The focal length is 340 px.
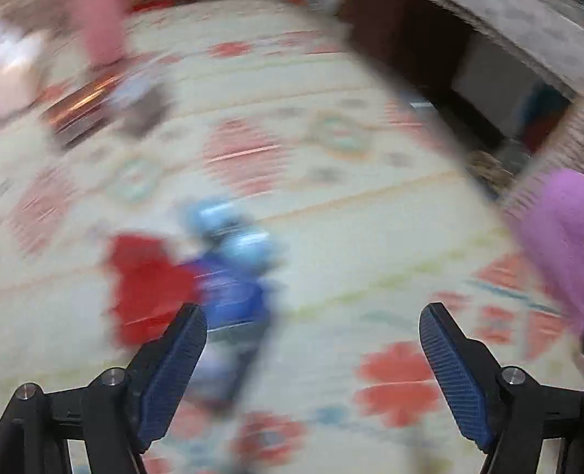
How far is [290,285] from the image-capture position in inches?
8.36

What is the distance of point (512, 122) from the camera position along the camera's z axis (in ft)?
4.392

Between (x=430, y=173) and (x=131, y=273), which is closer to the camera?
(x=131, y=273)

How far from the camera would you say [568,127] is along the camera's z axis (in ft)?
1.417

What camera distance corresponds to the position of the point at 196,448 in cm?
15.2

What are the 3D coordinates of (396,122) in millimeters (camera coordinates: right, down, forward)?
(108, -119, 322)

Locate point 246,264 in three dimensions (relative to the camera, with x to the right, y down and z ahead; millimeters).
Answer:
(-28, 17, 204)

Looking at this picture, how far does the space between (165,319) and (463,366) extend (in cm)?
13.5

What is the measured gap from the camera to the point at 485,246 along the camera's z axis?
9.47 inches

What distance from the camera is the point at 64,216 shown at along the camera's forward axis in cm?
22.7

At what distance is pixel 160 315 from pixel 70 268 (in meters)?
0.106

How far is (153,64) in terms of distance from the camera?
36.2 centimetres

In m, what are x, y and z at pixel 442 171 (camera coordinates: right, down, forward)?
(0.138, -0.060, 0.285)

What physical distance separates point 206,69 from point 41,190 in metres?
0.233

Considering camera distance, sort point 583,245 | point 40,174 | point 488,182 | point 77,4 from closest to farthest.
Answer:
point 40,174, point 77,4, point 583,245, point 488,182

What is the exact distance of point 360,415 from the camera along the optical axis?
0.169 meters

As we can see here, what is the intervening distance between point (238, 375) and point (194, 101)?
0.266 m

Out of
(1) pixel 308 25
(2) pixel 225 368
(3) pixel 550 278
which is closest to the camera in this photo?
(2) pixel 225 368

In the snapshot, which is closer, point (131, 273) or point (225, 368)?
point (225, 368)

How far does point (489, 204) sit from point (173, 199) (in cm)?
27.1

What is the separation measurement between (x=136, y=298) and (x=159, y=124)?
196 millimetres

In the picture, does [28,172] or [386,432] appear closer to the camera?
[386,432]

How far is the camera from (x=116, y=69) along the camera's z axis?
1.167 feet
